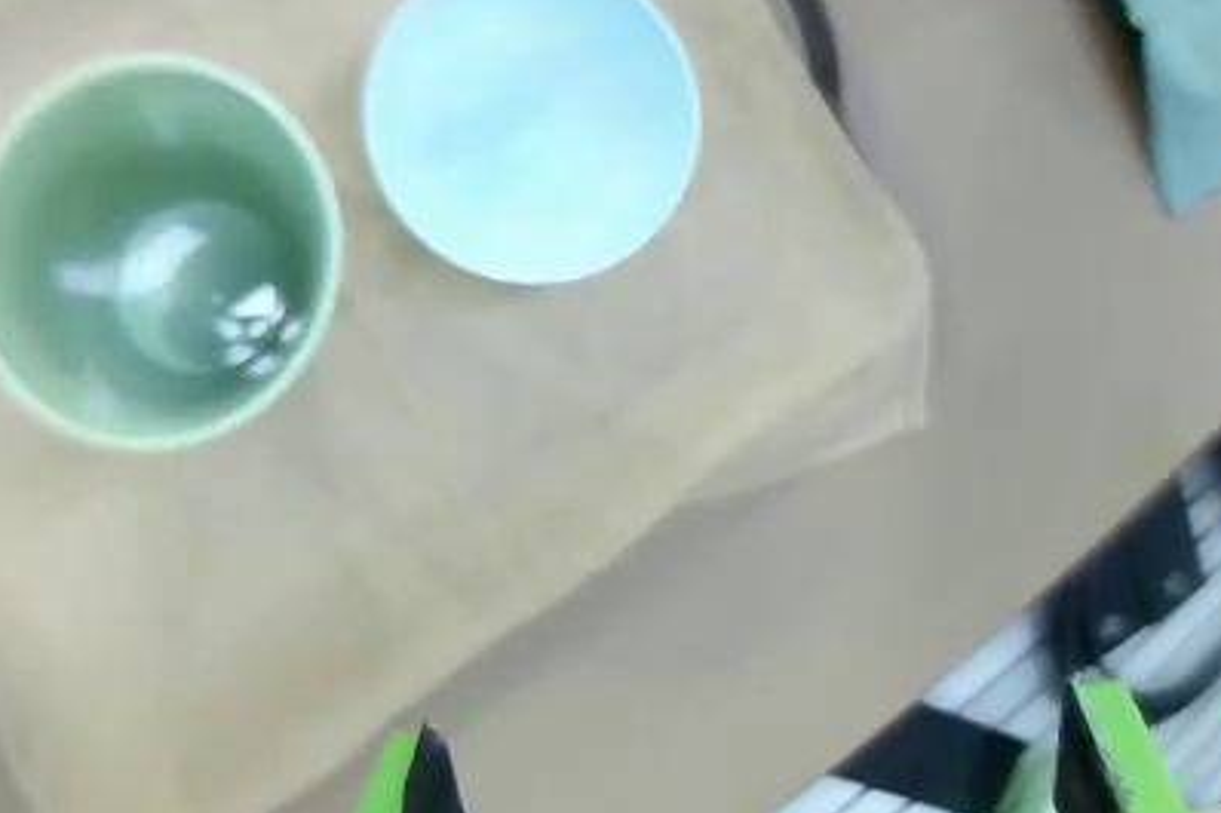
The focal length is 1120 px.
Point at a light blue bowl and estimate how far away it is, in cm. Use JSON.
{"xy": [532, 87], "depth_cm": 36.3}
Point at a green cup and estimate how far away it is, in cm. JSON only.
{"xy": [157, 231], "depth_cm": 36.2}
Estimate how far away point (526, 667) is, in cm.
42.2
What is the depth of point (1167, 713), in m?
0.716
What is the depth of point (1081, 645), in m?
0.676
